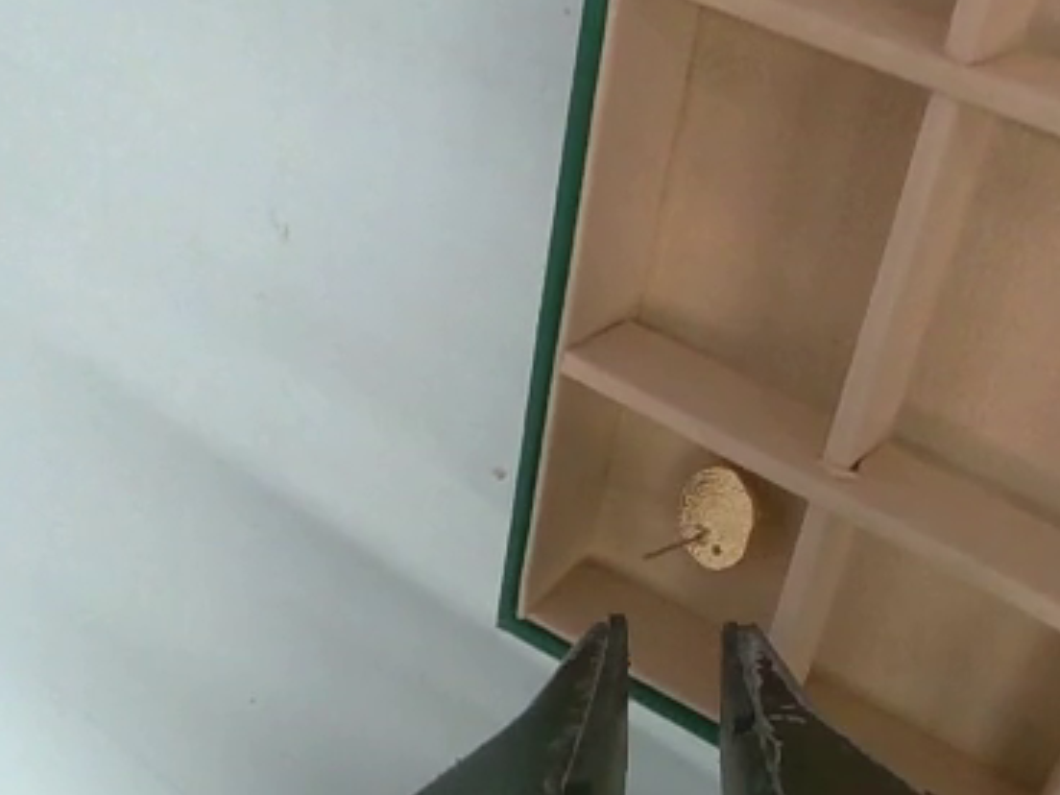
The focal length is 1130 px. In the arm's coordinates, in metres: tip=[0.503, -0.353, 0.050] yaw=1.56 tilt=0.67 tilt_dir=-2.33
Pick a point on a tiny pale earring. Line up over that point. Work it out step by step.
Tiny pale earring: pixel (712, 517)
Going straight down, the gripper lands at: (754, 559)
Offset right in the picture ≈ -0.007 m
Offset up in the picture ≈ 0.006 m
Picture right, in the arm's axes = (cos(yaw), sin(yaw)) = (cos(1.56), sin(1.56)) = (0.011, 1.000)
Picture up, in the arm's axes = (-sin(yaw), cos(yaw)) = (-1.000, 0.011)
Move = offset right × picture right + offset up × picture up = -0.007 × (0.011, 1.000) + 0.006 × (-1.000, 0.011) = (-0.006, -0.007) m
New position = tip + move = (0.503, -0.353) + (-0.006, -0.007) = (0.497, -0.360) m
Length of the move = √((-0.006)² + (-0.007)²) = 0.009 m
Lined up before the move (within 0.02 m)? 0.009 < 0.02, so yes
